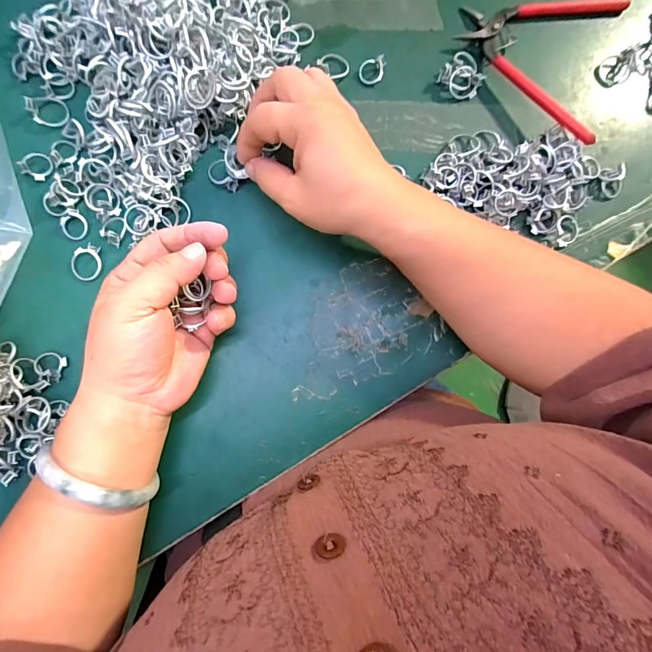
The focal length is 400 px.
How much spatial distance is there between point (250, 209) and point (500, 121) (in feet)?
0.704

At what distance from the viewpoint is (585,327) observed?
0.819ft

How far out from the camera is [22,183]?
282 mm

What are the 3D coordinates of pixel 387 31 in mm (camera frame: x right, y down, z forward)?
(49, -241, 344)

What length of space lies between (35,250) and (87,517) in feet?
0.634

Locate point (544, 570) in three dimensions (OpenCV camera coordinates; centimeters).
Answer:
(7.7, 8.8, 14.3)

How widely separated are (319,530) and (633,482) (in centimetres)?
13.0

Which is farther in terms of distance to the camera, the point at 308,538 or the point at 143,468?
the point at 143,468

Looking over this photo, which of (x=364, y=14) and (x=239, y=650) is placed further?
(x=364, y=14)

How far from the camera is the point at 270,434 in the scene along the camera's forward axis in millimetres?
276

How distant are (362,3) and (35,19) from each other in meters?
0.253

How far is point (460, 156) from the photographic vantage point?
1.057ft

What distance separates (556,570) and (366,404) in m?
0.159

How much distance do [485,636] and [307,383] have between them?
17.7cm

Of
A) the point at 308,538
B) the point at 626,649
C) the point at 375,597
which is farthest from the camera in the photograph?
the point at 308,538

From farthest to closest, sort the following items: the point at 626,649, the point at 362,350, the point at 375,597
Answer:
the point at 362,350
the point at 375,597
the point at 626,649

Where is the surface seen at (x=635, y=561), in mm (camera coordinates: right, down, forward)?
(106, 81, 140)

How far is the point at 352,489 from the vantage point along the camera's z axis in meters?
0.192

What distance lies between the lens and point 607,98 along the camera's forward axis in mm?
357

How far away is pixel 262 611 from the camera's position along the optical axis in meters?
0.148

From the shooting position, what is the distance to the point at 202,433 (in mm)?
270

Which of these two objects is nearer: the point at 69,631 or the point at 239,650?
the point at 239,650

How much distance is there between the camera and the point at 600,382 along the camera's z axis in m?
0.242
